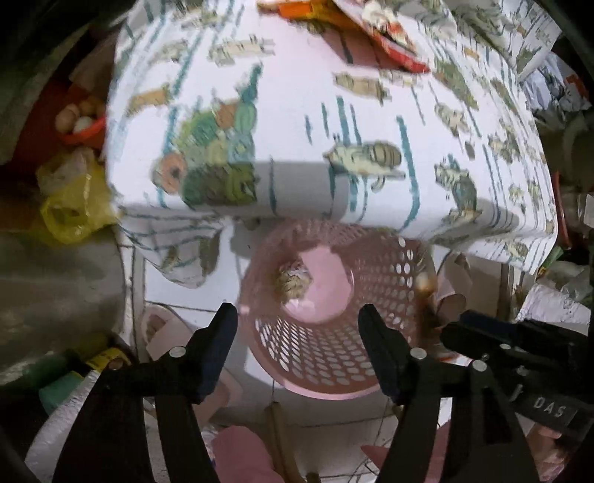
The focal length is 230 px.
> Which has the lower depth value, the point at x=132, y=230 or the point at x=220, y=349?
the point at x=220, y=349
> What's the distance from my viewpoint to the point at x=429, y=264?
25.3 centimetres
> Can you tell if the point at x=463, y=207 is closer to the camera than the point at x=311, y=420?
yes
